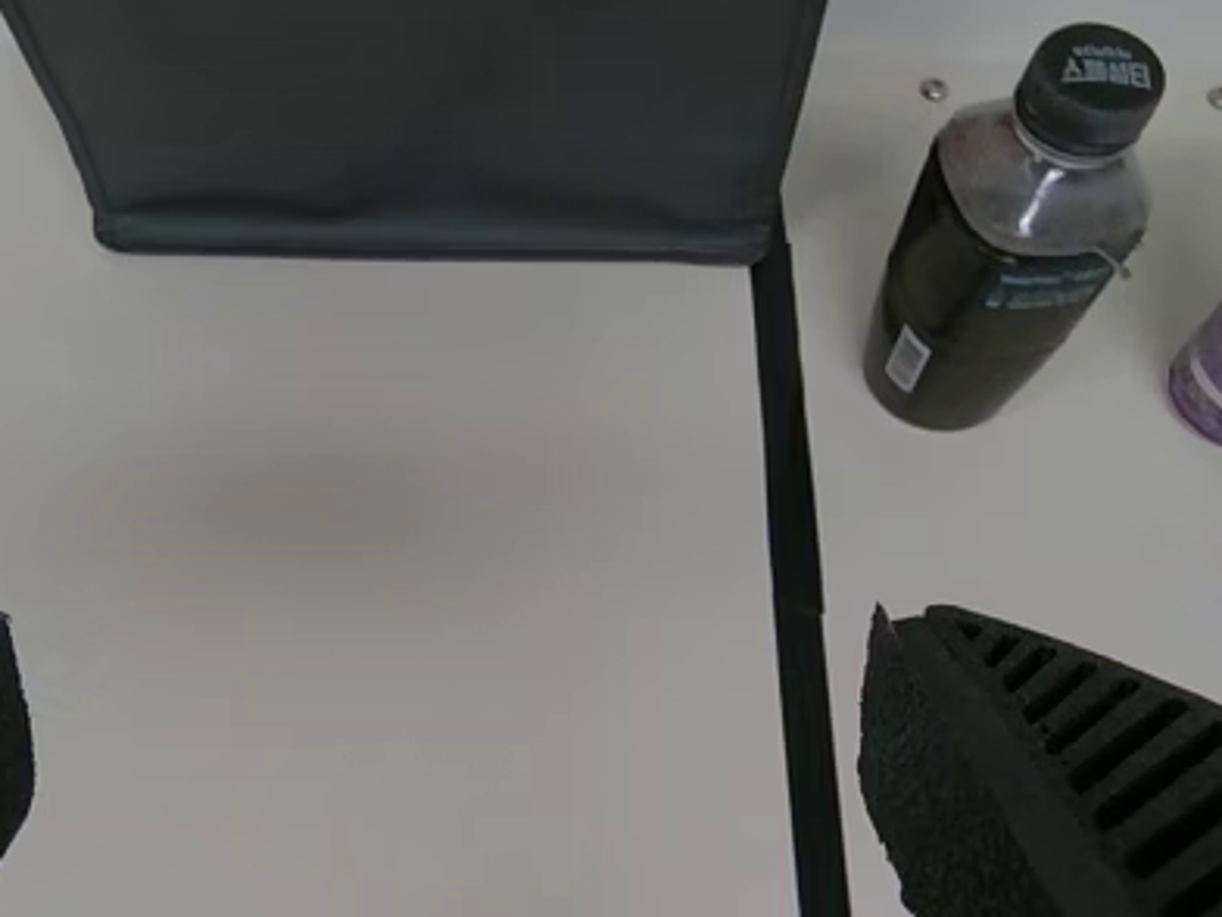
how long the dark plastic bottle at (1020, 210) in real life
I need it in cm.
16.3
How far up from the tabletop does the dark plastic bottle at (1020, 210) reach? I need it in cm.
16.5
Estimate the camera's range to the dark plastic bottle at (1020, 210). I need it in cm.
39.5
